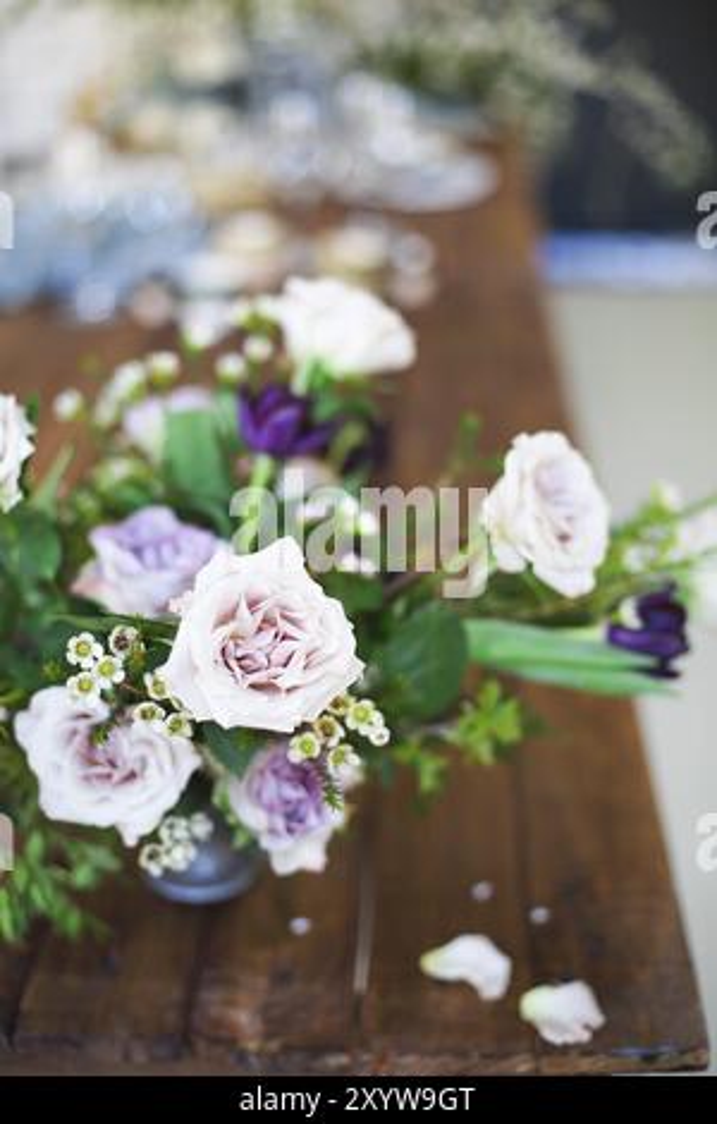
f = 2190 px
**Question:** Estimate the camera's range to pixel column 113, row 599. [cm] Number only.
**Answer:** 112.6

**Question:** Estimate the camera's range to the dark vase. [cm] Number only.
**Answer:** 121.7

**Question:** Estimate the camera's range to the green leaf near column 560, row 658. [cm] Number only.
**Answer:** 119.7

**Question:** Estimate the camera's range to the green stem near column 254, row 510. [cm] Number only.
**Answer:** 109.4

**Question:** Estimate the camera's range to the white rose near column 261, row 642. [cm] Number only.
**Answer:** 98.3

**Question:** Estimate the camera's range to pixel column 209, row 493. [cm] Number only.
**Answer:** 120.0

